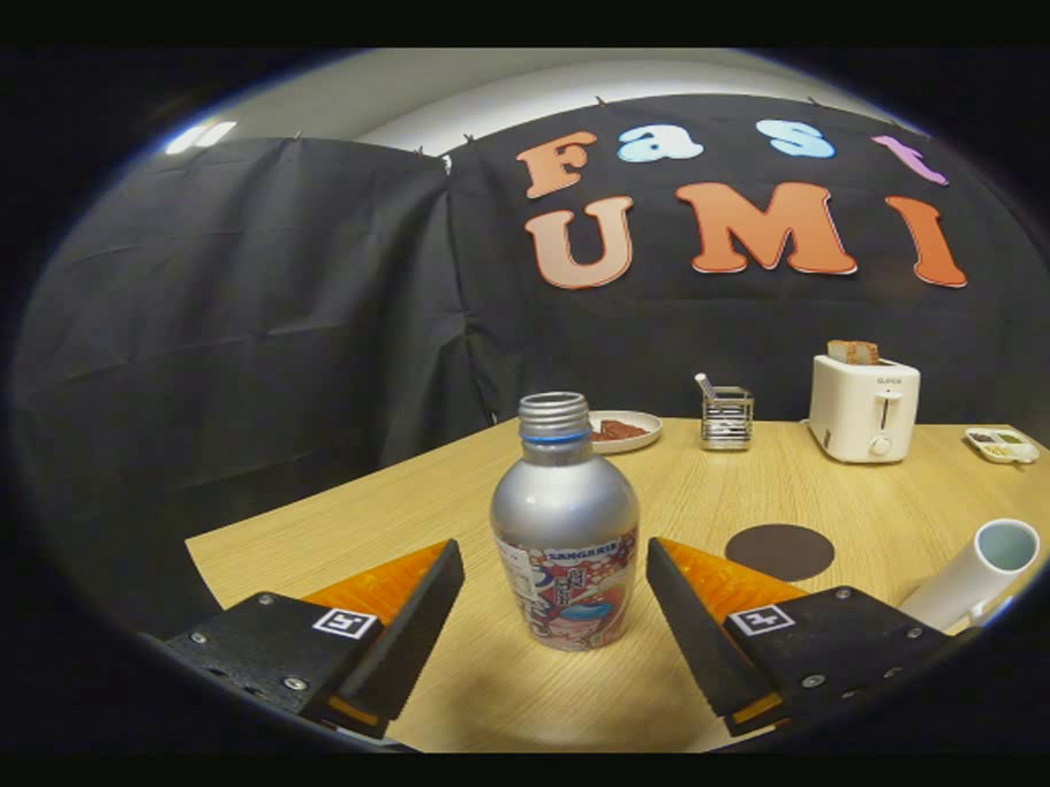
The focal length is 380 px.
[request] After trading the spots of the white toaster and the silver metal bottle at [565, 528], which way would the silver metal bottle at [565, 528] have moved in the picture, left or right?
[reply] right
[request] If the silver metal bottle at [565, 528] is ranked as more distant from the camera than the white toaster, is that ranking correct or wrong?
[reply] wrong
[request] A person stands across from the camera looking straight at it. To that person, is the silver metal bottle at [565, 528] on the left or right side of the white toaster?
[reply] right
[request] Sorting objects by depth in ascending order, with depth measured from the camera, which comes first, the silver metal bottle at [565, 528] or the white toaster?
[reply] the silver metal bottle
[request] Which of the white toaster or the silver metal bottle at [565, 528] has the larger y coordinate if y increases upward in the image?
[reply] the white toaster
